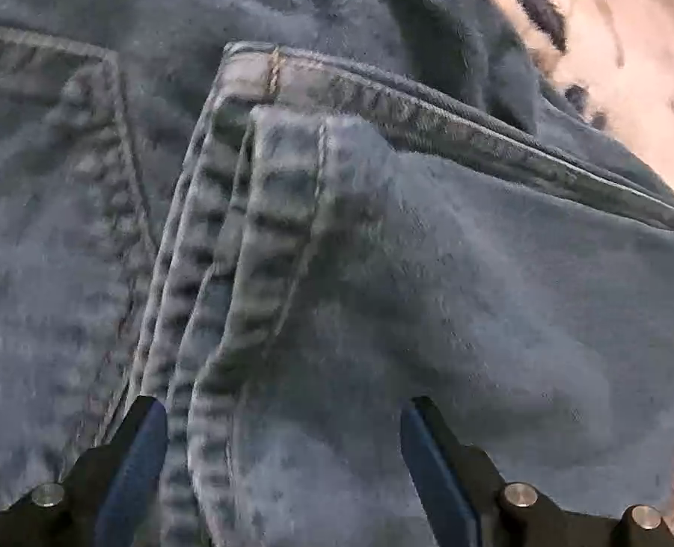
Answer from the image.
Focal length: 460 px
Let me know whether the point at (499, 486) is farther from the camera than 1.7 inches. True or false?
Answer:
True.
Not the pixel distance, the real one: how far is the point at (525, 495) from the point at (499, 486) in inches?
Answer:
0.2
what is distance of the point at (120, 444) to the camera
Give it in inches.
Answer:
3.2
For this image, determine the depth of the point at (491, 484). Give it in inches.
Answer:
3.1
How far is the point at (117, 521) from me, looking through this camera in inches?
Answer:
2.7
How far back from the lens is the point at (525, 495) in inches?
Answer:
2.9
What's the distance to the point at (496, 495) from the camera position in inches?
Answer:
3.0
Please estimate how far the point at (496, 495) lies from the point at (117, 521). Give it in inches.
Answer:
2.8
